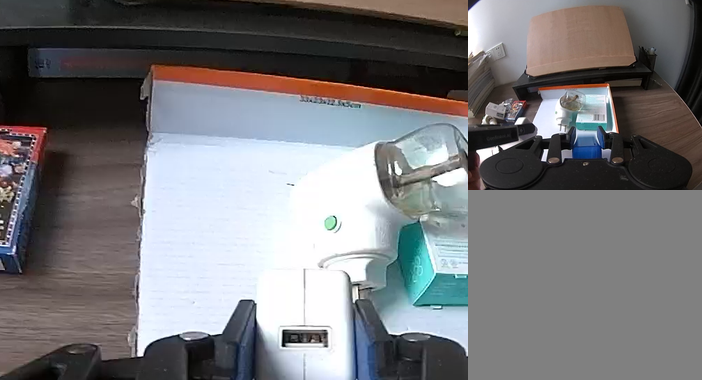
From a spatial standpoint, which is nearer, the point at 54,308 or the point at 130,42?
the point at 54,308

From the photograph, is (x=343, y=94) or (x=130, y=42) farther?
(x=343, y=94)

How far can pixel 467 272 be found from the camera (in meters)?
0.24

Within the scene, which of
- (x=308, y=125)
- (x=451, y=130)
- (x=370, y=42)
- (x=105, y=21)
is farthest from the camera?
(x=308, y=125)

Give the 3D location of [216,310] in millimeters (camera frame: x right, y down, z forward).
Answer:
(-9, 57, 242)

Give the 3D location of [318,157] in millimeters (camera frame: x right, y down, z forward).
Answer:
(53, -20, 325)

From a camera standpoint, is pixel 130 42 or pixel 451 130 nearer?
pixel 451 130

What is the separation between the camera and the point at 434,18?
12.34 inches

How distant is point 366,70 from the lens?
321 millimetres

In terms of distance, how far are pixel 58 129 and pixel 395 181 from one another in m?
0.20

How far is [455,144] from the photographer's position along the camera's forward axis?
21.9 cm

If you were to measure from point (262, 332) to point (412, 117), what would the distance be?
240mm

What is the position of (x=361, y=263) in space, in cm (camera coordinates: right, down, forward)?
(5.8, 3.4, 23.4)

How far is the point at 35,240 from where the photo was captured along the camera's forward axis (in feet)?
0.84

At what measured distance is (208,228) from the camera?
0.905 ft

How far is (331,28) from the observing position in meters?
0.30

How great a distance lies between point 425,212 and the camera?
24.5 centimetres

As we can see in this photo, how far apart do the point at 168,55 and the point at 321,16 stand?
98mm

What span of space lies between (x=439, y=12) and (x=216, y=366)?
0.29 meters

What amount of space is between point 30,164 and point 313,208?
0.15 metres

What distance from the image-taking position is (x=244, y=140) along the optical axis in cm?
32.4

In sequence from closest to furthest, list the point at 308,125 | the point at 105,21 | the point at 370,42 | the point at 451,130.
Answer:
the point at 451,130 → the point at 105,21 → the point at 370,42 → the point at 308,125

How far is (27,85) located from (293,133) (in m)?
0.19
